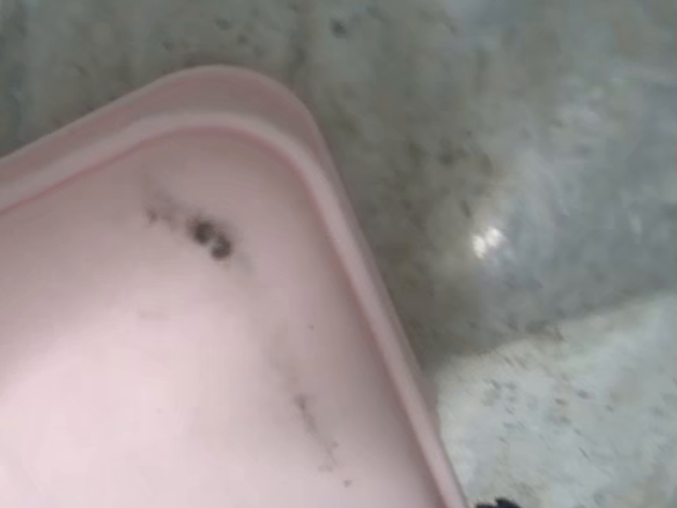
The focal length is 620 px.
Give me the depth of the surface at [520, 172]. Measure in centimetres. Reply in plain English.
It's roughly 10.7 centimetres from the lens.
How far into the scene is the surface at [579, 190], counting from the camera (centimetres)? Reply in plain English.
11.0 centimetres or so.
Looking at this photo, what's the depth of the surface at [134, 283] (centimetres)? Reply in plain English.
8.2 centimetres or so.
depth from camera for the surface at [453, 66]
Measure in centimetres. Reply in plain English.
Roughly 9.8 centimetres.
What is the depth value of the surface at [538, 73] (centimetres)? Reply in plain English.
Looks like 10.0 centimetres.
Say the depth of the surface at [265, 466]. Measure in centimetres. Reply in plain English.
The camera is 9.9 centimetres from the surface at [265, 466].
